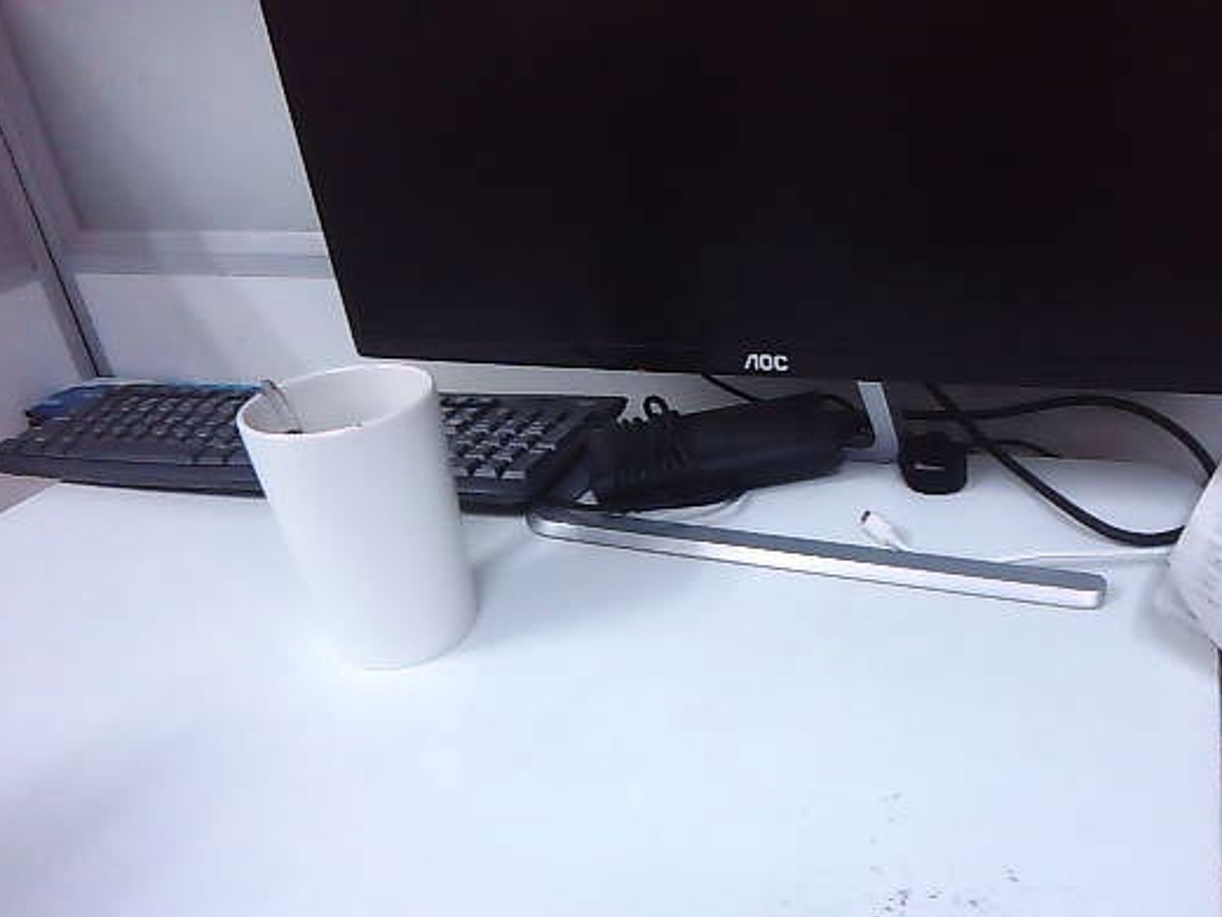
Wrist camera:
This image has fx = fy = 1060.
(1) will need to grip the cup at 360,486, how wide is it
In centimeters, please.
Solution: 7.6 cm
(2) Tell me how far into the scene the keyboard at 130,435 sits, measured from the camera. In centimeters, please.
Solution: 74.0 cm
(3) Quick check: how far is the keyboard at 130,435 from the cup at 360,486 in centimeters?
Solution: 38.9 cm
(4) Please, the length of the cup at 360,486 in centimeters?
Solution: 14.3 cm
